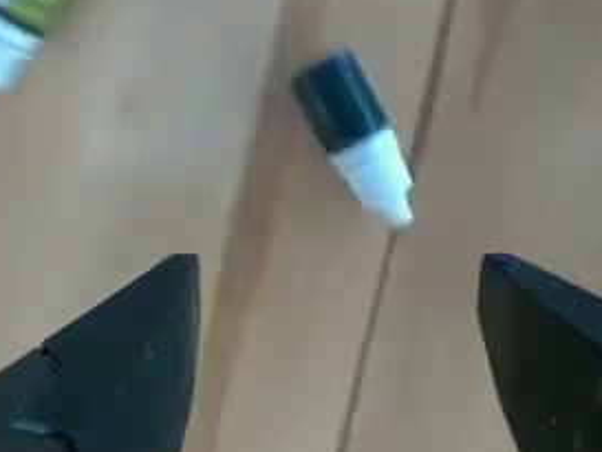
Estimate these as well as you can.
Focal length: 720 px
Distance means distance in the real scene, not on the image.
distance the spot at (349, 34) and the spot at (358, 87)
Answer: approx. 2.2 cm
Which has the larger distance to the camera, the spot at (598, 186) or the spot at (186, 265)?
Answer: the spot at (598, 186)
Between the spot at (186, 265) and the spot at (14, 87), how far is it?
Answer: approx. 11.9 cm
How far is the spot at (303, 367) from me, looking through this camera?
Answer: approx. 20.6 cm
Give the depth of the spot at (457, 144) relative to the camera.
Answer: approx. 20.1 cm
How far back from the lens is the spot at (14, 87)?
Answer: approx. 19.3 cm
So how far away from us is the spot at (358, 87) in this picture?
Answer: approx. 18.3 cm
